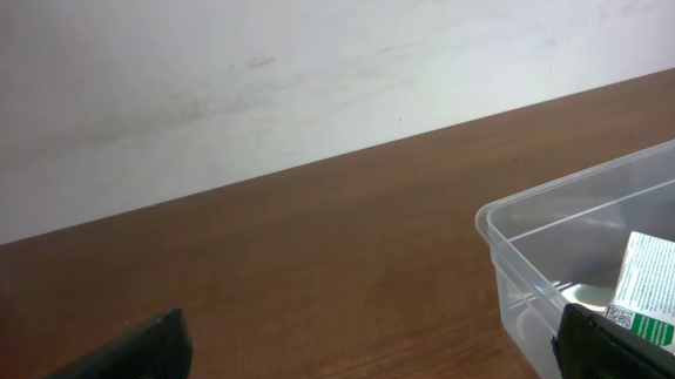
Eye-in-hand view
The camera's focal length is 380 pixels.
The camera is separated from the container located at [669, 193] by 0.30 m.
Compared with the fingertips, the container sits off to the side by 0.23 m right.
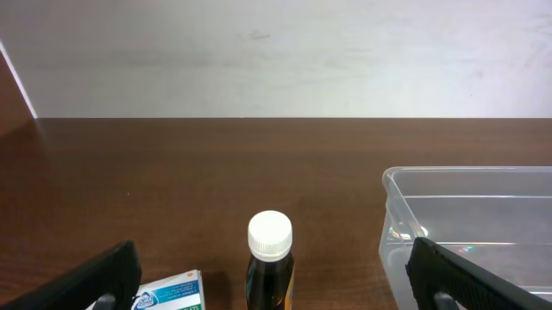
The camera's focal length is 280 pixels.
The camera is separated from the dark bottle by 0.19 m.
Compared with the fingertips, the container located at [478, 207] sits off to the side by 0.20 m right.
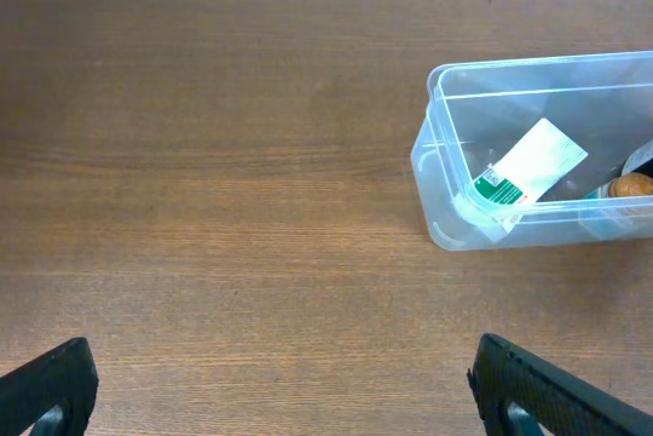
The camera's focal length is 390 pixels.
The camera is separated from the container located at [602, 95] by 0.35 m.
Compared with the fingertips, the dark bottle located at [651, 161] sits off to the side by 0.32 m right.
